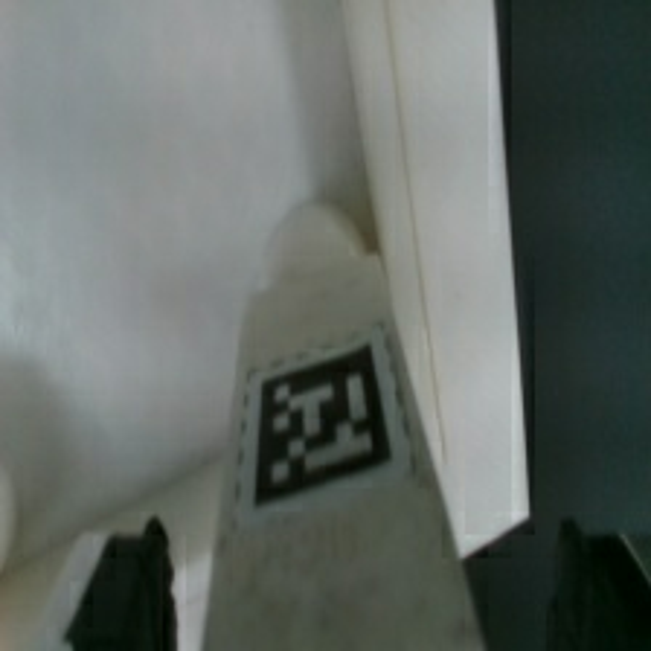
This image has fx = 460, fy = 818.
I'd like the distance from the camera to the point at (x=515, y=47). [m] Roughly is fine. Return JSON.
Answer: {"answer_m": 0.12}
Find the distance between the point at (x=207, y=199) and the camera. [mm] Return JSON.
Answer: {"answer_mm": 126}
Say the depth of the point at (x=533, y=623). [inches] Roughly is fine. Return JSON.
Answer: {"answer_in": 7}
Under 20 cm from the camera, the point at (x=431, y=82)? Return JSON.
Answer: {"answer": true}
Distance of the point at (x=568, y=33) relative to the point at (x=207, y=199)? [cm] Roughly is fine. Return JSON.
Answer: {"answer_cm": 10}
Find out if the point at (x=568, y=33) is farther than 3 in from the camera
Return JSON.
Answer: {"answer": true}
